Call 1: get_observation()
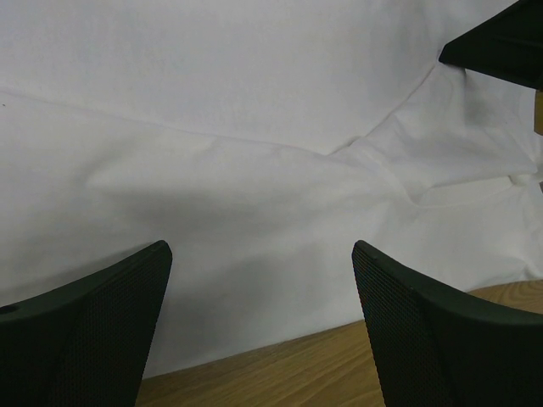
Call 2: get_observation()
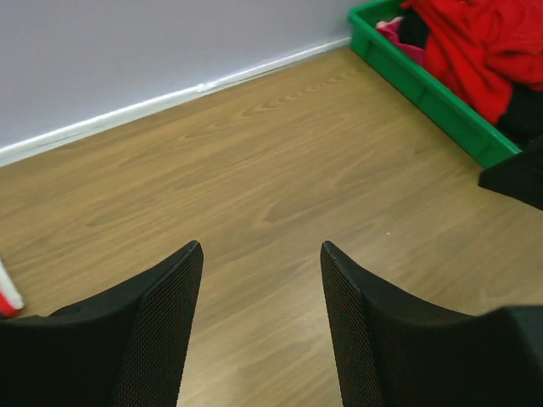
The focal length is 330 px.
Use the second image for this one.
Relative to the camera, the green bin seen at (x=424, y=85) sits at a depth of 0.47 meters.
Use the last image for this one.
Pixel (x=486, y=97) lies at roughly 0.44 meters from the camera.
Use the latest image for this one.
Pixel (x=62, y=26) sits 0.37 meters from the camera.
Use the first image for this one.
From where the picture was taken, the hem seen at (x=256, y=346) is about 0.18 meters away.
